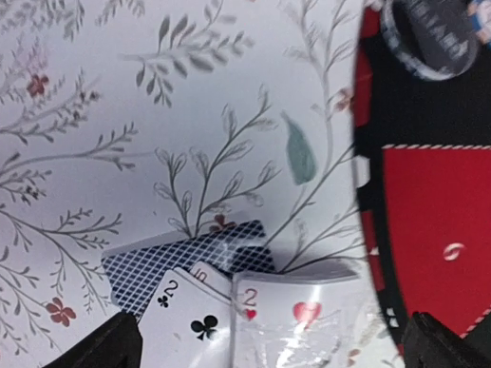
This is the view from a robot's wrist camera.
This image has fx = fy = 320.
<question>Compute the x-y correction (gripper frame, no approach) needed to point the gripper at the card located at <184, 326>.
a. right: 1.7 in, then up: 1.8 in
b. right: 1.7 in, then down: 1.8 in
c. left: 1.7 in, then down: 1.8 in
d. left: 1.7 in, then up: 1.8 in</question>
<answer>c</answer>
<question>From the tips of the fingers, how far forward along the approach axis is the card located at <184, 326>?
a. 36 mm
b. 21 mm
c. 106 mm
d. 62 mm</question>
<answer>a</answer>
